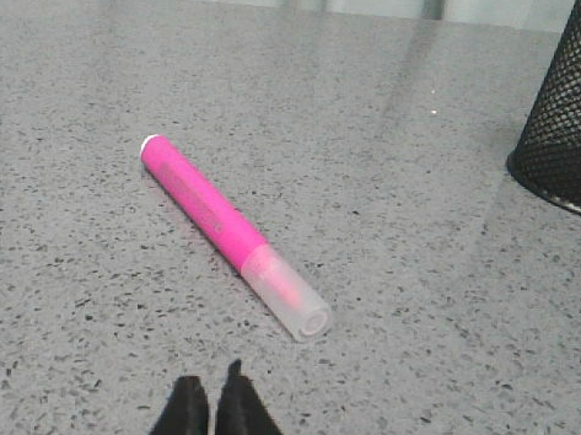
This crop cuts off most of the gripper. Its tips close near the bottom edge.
Question: Estimate the left/right move needed to align the gripper with the pink pen at [230, 234]. Tell me briefly.
Answer: 0.8 centimetres to the right or so.

Question: What's the camera depth reading for the pink pen at [230, 234]? Tell me briefly.
Answer: Roughly 22.7 centimetres.

